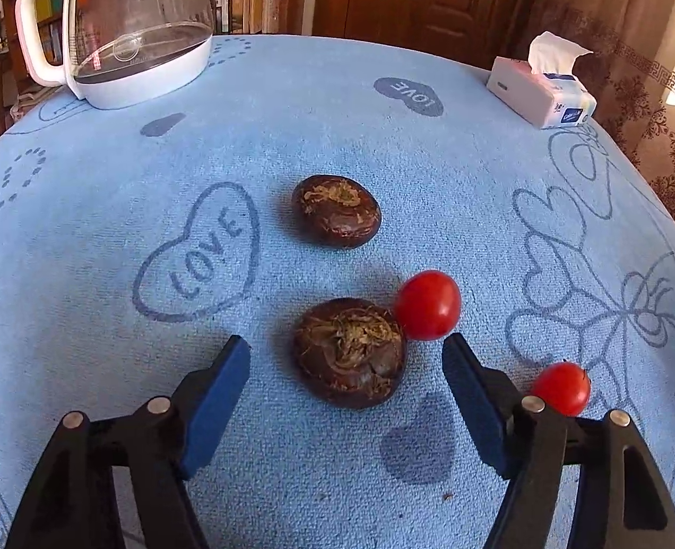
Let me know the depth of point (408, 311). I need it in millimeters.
120

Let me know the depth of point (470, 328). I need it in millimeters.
138

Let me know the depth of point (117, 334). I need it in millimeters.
115

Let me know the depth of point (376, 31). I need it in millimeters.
986

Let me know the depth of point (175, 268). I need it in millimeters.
137

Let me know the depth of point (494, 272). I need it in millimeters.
157

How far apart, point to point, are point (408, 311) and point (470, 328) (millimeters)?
40

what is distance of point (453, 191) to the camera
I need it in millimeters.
187

